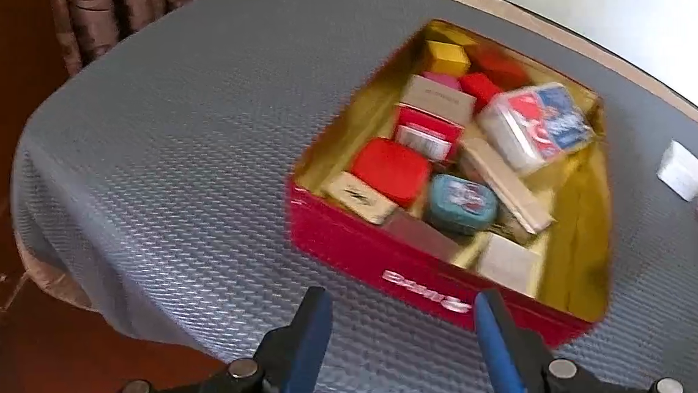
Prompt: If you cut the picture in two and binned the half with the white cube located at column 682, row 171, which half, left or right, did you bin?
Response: Right

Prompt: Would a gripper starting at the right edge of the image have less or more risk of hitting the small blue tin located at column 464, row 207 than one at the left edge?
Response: More

